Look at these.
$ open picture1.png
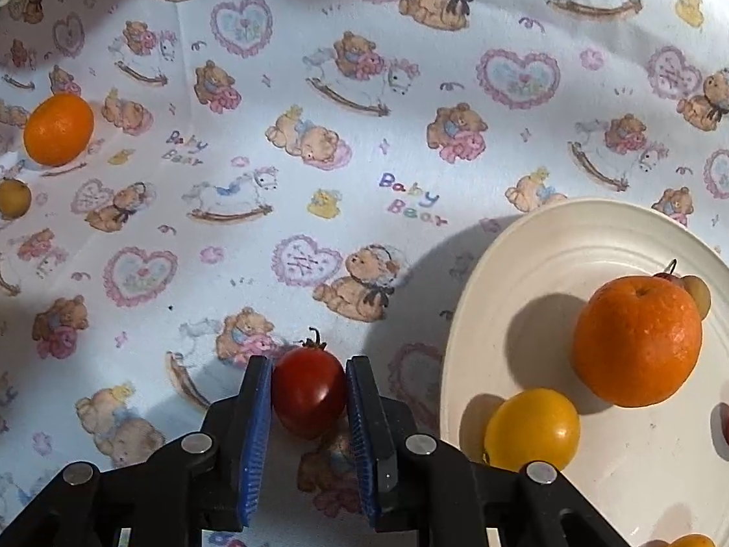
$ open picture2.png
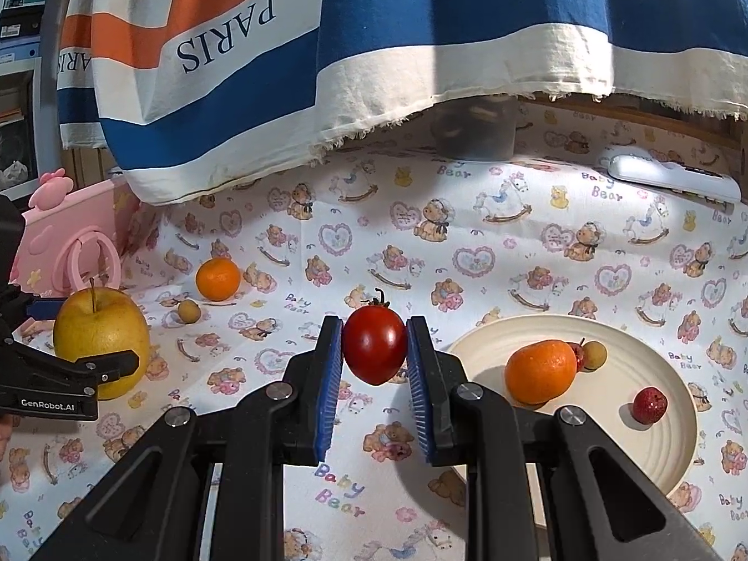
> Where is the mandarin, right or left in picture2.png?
right
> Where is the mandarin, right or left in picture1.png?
right
